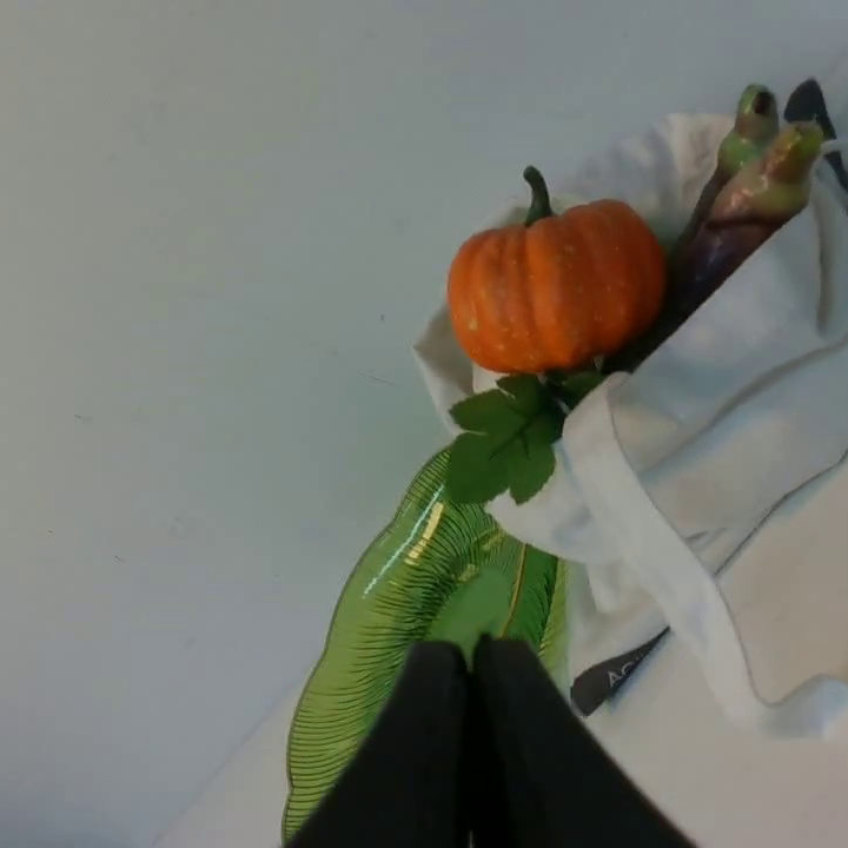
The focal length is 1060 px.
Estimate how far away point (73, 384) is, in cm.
61.8
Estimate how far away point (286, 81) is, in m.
0.516
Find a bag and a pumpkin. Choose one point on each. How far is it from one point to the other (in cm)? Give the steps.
Bag: pixel (703, 434), depth: about 41.5 cm
Pumpkin: pixel (557, 275), depth: about 42.4 cm
Gap in the image plane: about 8.4 cm
Depth gap = 42.4 - 41.5 = 0.9 cm
Distance = sqrt(gap in the image plane^2 + depth gap^2) = sqrt(8.4^2 + 0.9^2) = 8.4 cm
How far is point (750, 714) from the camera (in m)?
0.343
